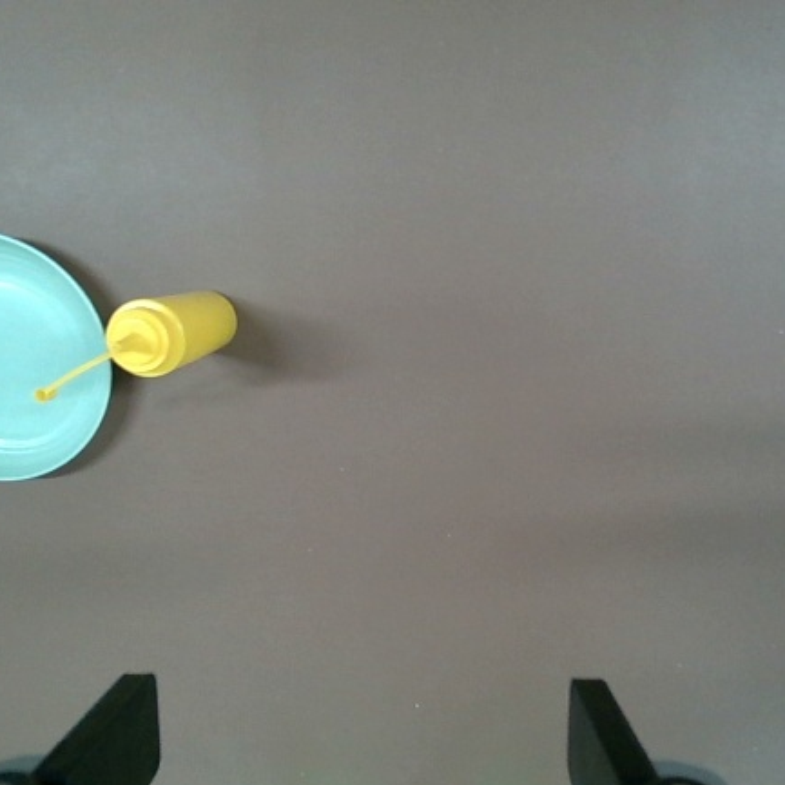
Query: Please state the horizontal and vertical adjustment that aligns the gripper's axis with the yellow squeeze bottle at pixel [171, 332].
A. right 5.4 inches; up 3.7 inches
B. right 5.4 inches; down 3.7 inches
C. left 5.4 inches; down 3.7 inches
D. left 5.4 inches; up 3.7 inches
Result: D.
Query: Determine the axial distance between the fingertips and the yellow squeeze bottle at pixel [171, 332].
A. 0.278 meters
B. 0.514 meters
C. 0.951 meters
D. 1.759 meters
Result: A.
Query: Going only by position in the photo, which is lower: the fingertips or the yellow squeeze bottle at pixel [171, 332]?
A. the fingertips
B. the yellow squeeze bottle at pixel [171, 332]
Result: A.
